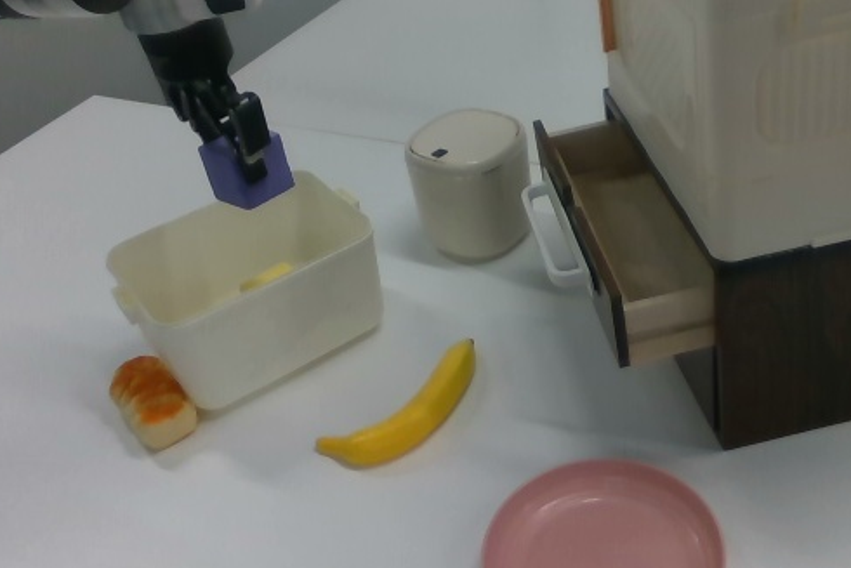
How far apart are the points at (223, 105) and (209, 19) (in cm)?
7.9
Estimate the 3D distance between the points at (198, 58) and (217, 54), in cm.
1.9
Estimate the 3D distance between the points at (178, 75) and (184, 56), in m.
0.021
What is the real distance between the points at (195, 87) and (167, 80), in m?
0.035
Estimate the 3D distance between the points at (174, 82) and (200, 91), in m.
0.033
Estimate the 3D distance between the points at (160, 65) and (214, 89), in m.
0.050
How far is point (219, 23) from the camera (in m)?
0.948
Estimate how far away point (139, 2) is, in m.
0.887
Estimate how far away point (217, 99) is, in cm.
96.0
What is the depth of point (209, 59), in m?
0.941
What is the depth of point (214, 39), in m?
0.939
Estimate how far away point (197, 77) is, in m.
0.943
